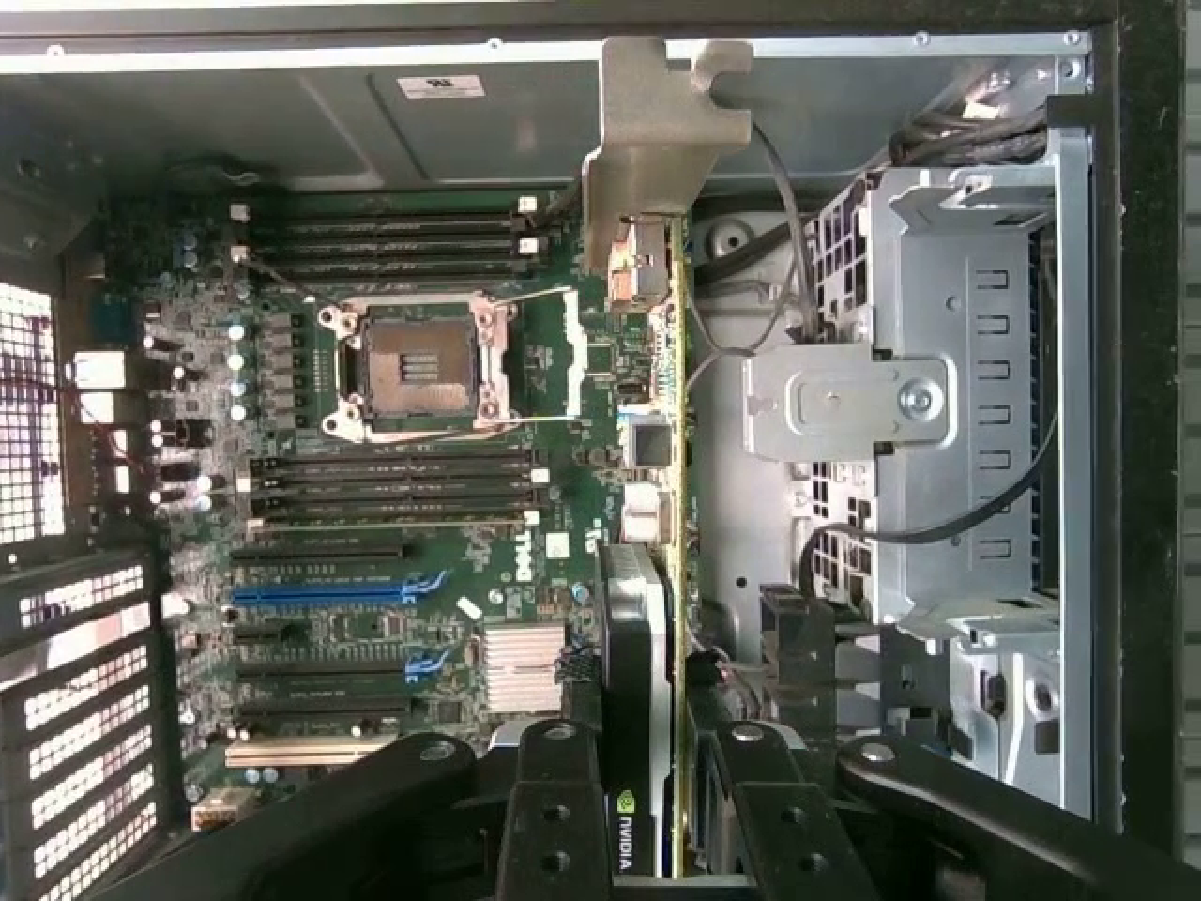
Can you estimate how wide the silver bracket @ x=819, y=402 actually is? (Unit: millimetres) 49 millimetres
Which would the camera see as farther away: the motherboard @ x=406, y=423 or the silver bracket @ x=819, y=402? The motherboard
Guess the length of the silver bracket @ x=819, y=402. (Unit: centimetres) 8.6 centimetres
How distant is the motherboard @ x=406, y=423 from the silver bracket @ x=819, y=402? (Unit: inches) 8.1 inches
